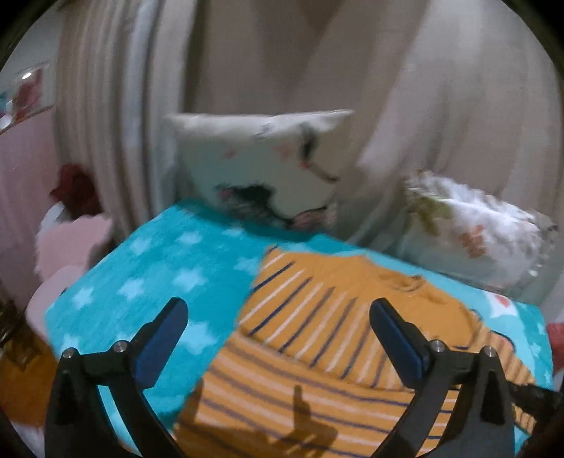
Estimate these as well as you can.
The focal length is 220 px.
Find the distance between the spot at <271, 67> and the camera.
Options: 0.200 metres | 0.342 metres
0.342 metres

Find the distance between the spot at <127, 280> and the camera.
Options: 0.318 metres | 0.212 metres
0.318 metres

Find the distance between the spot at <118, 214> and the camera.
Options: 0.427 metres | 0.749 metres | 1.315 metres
0.749 metres

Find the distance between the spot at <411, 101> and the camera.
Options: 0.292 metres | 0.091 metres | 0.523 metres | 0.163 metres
0.292 metres

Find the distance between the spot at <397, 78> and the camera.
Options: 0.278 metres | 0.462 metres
0.278 metres

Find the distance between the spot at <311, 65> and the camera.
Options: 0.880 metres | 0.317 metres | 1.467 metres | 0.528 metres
0.317 metres

